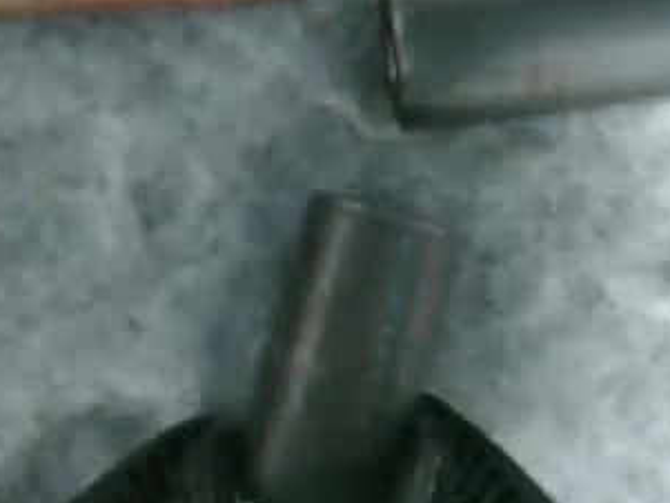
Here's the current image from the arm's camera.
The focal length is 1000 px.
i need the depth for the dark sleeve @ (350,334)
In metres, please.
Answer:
approximately 0.109 metres
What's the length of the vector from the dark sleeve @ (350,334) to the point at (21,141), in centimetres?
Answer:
approximately 4.3 centimetres
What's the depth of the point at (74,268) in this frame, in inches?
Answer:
approximately 4.5 inches
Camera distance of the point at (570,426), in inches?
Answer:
approximately 4.7 inches
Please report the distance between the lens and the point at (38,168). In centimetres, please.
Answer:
approximately 11.3 centimetres
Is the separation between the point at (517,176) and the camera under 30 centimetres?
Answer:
yes
